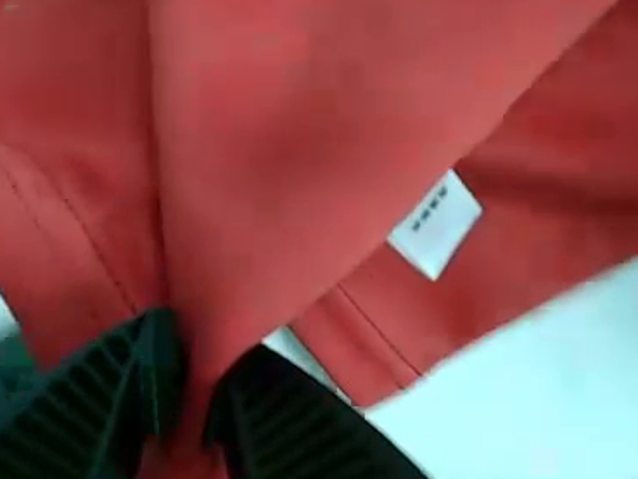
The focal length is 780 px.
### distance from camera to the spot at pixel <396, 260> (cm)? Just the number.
21.9

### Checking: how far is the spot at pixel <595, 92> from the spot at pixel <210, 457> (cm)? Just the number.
13.4

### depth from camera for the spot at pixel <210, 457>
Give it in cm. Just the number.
13.6

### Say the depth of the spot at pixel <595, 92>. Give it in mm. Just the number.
204

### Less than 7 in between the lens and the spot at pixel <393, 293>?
No.

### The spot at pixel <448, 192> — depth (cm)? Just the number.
21.2

